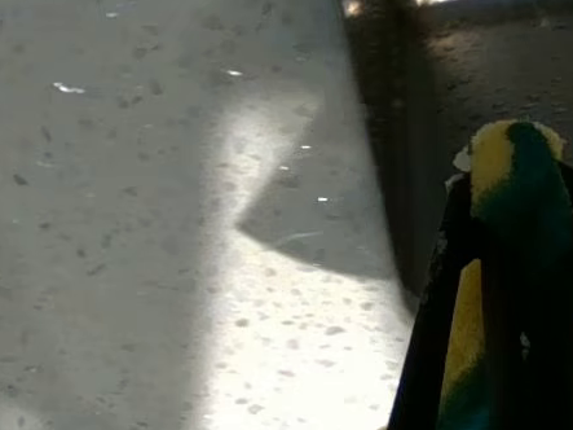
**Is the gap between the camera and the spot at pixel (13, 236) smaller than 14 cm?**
no

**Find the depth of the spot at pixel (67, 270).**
The camera is separated from the spot at pixel (67, 270) by 22.7 cm.

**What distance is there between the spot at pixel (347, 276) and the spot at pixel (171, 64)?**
The real-world distance between the spot at pixel (347, 276) and the spot at pixel (171, 64) is approximately 7.3 cm.

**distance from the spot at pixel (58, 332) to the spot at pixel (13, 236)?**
A straight line from the spot at pixel (58, 332) to the spot at pixel (13, 236) would be 3.1 cm long.

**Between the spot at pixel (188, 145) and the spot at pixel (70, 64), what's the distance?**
Going straight from the spot at pixel (188, 145) to the spot at pixel (70, 64) covers 3.1 cm.

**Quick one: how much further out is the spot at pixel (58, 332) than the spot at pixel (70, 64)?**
Depth-wise, the spot at pixel (58, 332) exceeds the spot at pixel (70, 64) by 3.7 cm.

